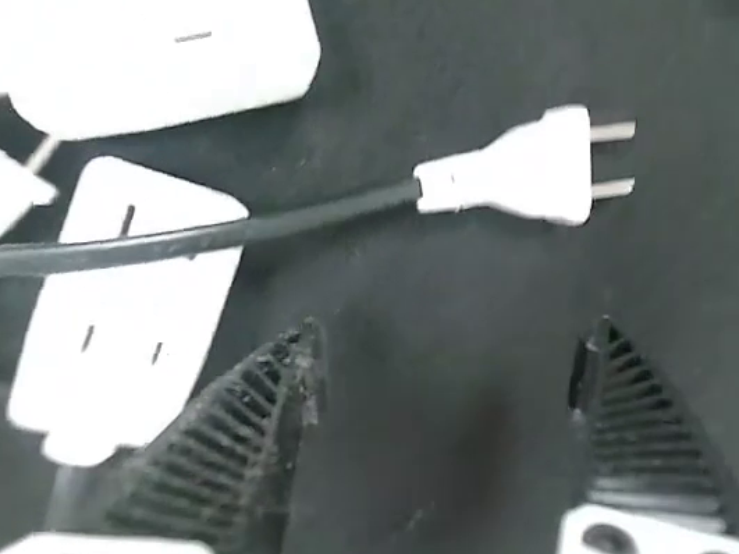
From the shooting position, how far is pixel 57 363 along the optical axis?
11.6 centimetres

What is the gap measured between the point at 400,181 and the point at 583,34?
0.179 feet

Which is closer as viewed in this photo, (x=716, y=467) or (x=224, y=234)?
(x=716, y=467)

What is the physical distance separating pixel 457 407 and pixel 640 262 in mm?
60

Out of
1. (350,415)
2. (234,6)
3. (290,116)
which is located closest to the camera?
(234,6)

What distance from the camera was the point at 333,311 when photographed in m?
0.14

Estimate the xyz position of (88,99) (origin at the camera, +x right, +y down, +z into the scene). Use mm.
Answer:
(-48, -30, 107)

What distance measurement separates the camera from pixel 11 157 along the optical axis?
12.3 centimetres

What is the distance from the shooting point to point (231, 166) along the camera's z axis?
0.13m

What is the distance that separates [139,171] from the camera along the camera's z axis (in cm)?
11.4

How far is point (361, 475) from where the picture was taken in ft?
0.52

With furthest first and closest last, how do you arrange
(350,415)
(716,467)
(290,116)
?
(350,415)
(290,116)
(716,467)

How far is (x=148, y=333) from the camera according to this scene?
0.391 ft

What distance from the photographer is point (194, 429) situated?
0.10m

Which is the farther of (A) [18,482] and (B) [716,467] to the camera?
(A) [18,482]

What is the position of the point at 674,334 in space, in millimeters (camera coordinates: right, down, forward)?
(82, 15, 169)

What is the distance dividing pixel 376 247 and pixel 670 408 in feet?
0.23

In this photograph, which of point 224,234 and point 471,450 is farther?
point 471,450

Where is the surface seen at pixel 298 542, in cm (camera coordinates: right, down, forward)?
(-1.7, 6.5, 15.8)

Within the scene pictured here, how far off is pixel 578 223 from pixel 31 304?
12.4 cm

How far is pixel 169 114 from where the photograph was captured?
0.386 feet

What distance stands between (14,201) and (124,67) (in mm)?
32

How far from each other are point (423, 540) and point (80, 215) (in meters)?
0.12
